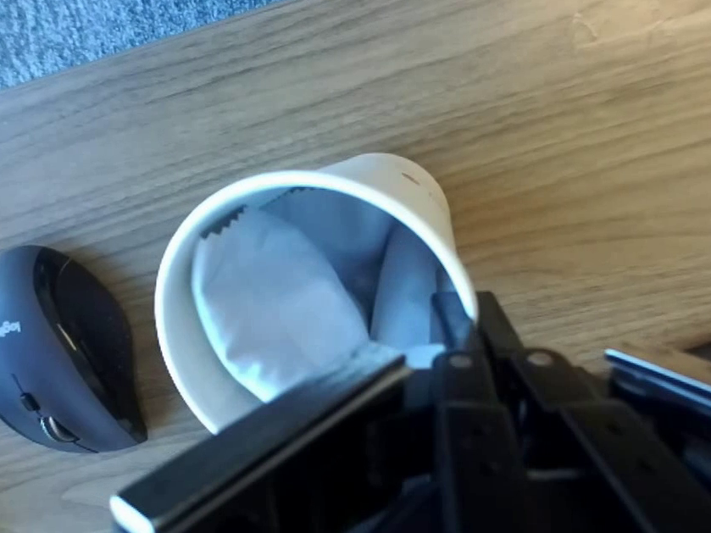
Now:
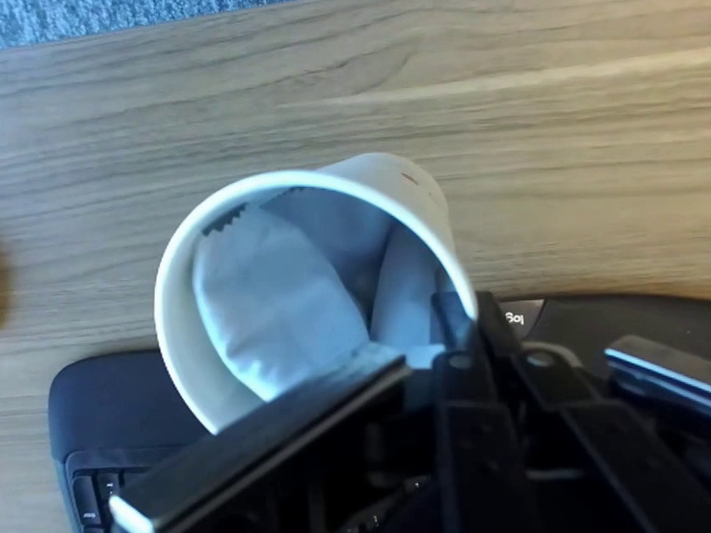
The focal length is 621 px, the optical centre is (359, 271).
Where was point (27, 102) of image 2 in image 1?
[223, 95]
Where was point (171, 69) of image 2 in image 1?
[425, 17]
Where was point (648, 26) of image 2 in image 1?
out of view
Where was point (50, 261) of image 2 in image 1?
hidden
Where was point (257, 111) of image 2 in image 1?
[545, 57]
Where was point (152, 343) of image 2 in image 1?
hidden
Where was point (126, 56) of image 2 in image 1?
[363, 10]
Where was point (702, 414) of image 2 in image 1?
on the gripper
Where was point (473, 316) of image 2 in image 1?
on the gripper
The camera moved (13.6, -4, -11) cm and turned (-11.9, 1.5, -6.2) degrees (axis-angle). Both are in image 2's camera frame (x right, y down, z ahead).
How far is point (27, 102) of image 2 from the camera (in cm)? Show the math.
Match in image 1: (223, 95)
Lens distortion: small
Corrected for the turn = (223, 95) rotated by (11.9, -1.5, 6.2) degrees = (222, -73)
Shift in x = 222 - 27 = 195 px
Pixels from centre = 222 - 359 = -137 px
Depth = (focal length * move right - pixels from centre * move ahead) / shift = (621 * 13.6 - (-137) * (-11)) / 195 = (8445.6 - 1507) / 195 = 6938.6 / 195 = 35.6 cm
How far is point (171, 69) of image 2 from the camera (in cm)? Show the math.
Match in image 1: (425, 17)
Lens distortion: small
Corrected for the turn = (425, 17) rotated by (11.9, -1.5, 6.2) degrees = (453, -139)
Shift in x = 453 - 171 = 282 px
Pixels from centre = 453 - 359 = 94 px
Depth = (focal length * move right - pixels from centre * move ahead) / shift = (621 * 13.6 - 94 * (-11)) / 282 = (8445.6 - (-1034)) / 282 = 9479.6 / 282 = 33.6 cm
